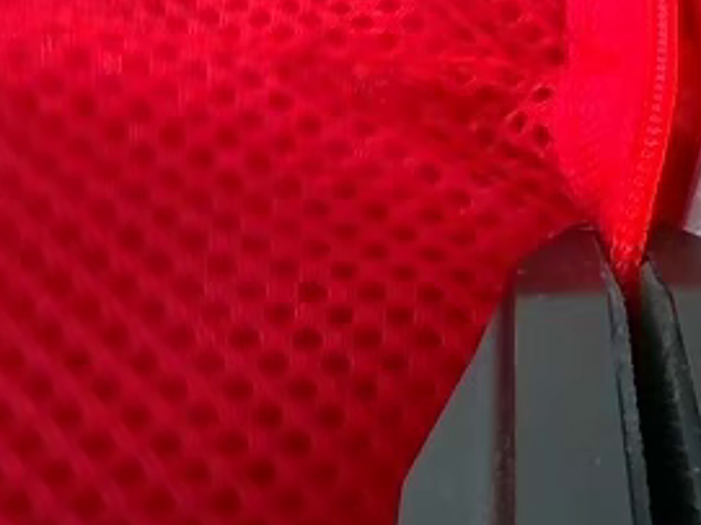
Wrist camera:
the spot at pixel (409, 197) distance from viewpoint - 11 centimeters
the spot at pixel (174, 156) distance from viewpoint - 11 centimeters
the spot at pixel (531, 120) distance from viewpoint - 11 centimeters
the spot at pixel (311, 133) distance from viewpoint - 11 centimeters
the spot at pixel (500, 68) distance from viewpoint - 12 centimeters
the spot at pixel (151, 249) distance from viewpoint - 11 centimeters
